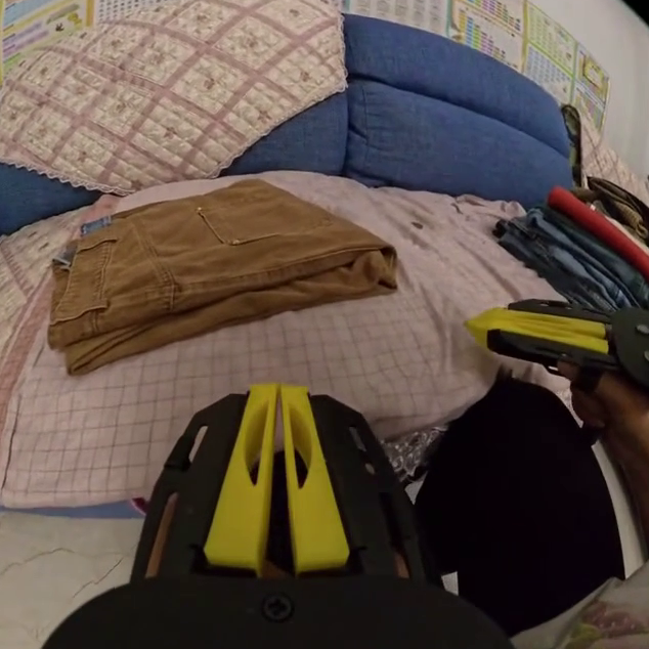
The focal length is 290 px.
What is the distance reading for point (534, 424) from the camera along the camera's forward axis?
336 mm

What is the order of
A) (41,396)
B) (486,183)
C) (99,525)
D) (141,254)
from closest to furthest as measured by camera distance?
1. (41,396)
2. (141,254)
3. (99,525)
4. (486,183)

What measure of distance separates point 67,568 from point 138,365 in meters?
1.120

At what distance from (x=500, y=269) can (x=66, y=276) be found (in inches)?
41.59

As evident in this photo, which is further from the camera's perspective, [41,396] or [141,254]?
[141,254]

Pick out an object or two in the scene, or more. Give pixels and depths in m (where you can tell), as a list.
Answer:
- blue padded headboard (441,121)
- quilted pillow (176,88)
- brown pants (217,271): 0.469 m
- pink checked bed cover (318,370): 0.378 m

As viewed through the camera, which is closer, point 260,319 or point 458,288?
point 260,319

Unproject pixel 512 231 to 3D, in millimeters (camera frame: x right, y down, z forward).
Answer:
(654, -347, 880)

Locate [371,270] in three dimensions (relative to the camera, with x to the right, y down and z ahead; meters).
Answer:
(0.084, -0.098, 0.516)

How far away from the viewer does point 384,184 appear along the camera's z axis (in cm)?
115.4

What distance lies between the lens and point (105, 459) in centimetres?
24.1

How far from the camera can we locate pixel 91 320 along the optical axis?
34.9cm

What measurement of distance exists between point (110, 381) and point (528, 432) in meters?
0.595

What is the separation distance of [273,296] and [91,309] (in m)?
0.296

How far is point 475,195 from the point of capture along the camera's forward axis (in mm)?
1206

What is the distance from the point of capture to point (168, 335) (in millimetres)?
367

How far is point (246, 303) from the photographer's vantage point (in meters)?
0.429

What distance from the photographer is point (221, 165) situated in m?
0.928
